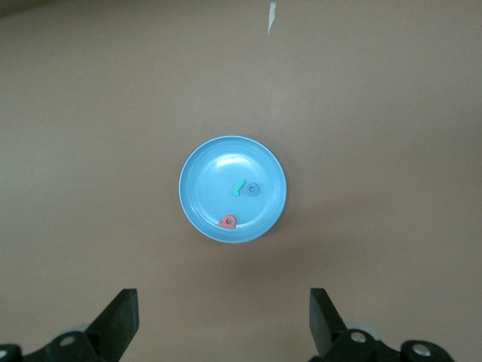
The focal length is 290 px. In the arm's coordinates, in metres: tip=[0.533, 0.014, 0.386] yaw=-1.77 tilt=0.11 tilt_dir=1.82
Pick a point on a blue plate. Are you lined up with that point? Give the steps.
Blue plate: pixel (231, 181)
Where the gripper would land: (258, 189)
Error right in the picture ≈ -0.050 m
Error up in the picture ≈ 0.015 m
Picture right, in the arm's axes = (cos(yaw), sin(yaw)) = (cos(-1.77), sin(-1.77)) = (-0.198, -0.980)
Picture up, in the arm's axes = (-sin(yaw), cos(yaw)) = (0.980, -0.198)
Move = error right * picture right + error up * picture up = -0.050 * (-0.198, -0.980) + 0.015 * (0.980, -0.198) = (0.025, 0.046) m
New position = tip + move = (0.533, 0.014) + (0.025, 0.046) = (0.558, 0.060) m
Length of the move = sqrt(0.025^2 + 0.046^2) = 0.052 m
Lined up (within 0.02 m)? 0.052 >= 0.02, so no
